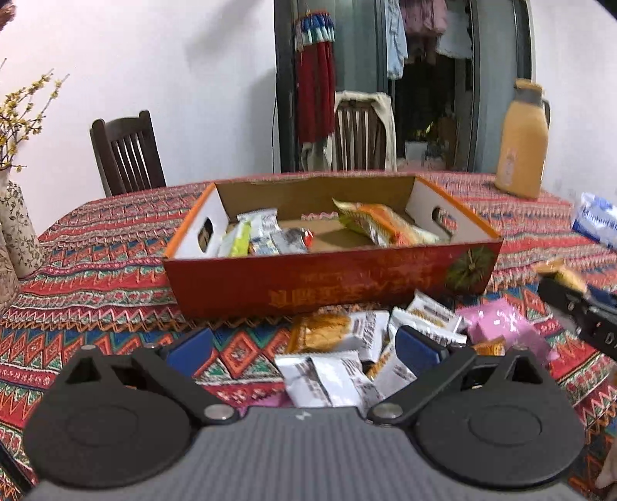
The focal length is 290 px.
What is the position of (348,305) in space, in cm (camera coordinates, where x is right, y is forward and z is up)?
(4.0, 26.5, -4.4)

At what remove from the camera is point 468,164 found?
2206mm

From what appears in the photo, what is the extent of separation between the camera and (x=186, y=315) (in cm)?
25.6

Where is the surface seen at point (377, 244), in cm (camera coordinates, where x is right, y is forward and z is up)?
(8.5, 33.2, 1.5)

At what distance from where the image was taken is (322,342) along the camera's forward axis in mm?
215

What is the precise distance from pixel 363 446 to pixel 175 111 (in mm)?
1745

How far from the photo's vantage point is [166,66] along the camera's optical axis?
114.3cm

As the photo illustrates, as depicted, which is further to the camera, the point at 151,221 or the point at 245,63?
the point at 245,63

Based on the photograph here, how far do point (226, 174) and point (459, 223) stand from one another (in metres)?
1.793

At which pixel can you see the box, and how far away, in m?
(327,285), 0.248 m

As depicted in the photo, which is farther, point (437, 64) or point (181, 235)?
point (437, 64)

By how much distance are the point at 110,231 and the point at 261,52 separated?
65.49 inches

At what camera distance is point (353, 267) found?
238 mm

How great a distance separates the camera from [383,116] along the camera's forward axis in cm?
150.5

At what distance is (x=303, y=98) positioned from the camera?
138.1 centimetres

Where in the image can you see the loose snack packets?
[358, 355]

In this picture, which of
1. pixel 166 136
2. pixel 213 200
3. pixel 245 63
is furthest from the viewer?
pixel 245 63

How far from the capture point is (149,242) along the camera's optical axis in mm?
403

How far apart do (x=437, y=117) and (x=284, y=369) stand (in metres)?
4.141
